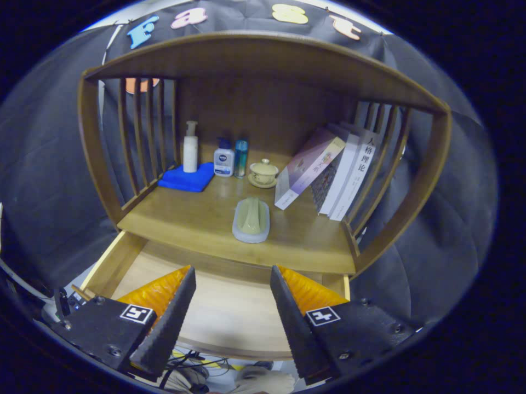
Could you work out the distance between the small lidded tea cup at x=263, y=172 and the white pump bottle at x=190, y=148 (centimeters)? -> Around 23.7 centimeters, point to point.
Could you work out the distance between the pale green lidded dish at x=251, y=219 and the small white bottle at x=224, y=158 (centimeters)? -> Around 26.7 centimeters, point to point.
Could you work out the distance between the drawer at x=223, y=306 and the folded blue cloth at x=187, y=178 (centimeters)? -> Around 39.7 centimeters, point to point.
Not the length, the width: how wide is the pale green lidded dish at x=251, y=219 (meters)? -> I'd say 0.073 meters.
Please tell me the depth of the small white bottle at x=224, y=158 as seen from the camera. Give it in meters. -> The depth is 0.512 meters.
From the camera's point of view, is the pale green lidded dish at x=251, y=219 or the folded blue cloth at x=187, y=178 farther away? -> the folded blue cloth
